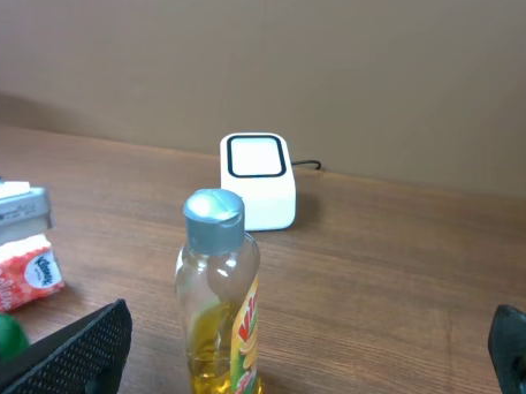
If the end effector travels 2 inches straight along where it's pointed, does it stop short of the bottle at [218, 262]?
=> yes
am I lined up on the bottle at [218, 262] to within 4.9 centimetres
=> no
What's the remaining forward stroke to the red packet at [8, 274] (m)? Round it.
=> 0.18 metres
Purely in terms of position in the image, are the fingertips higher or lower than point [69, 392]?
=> higher
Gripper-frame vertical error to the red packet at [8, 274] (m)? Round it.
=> down 0.12 metres
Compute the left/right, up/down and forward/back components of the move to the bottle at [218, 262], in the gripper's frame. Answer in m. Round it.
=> left 0.05 metres, down 0.05 metres and forward 0.09 metres
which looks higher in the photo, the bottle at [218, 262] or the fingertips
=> the bottle at [218, 262]
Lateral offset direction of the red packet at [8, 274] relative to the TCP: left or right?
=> left
